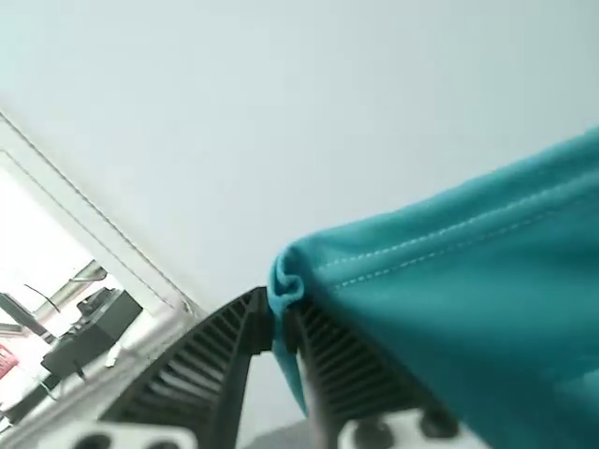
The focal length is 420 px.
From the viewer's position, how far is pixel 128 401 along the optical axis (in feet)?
0.27

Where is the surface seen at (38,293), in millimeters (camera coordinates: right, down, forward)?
(-458, 121, 751)

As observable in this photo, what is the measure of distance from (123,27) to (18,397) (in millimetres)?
526

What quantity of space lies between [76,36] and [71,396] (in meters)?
0.44

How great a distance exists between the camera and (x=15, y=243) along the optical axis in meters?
0.78

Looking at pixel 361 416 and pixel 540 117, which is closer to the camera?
pixel 361 416

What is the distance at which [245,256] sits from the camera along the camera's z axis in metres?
0.55

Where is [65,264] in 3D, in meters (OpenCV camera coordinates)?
(-0.435, 0.073, 0.797)

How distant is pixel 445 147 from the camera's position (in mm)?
487

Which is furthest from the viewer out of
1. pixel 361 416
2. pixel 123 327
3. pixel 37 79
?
pixel 123 327

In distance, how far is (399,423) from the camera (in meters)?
0.07

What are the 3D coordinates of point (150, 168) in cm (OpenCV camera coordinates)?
(-18.2, -7.0, 52.2)

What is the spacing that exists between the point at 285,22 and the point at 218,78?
0.313 feet

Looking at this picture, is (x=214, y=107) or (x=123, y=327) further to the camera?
(x=123, y=327)

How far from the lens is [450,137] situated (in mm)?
482

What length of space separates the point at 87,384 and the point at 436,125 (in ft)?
1.74

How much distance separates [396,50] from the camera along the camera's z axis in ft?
1.49

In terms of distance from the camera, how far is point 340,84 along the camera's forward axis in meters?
0.47

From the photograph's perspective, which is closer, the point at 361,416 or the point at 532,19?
the point at 361,416

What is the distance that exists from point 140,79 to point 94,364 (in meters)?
0.36

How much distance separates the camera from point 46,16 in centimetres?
47.4

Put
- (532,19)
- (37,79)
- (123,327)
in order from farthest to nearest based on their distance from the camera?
(123,327)
(37,79)
(532,19)

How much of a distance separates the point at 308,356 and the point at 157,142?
0.46 m
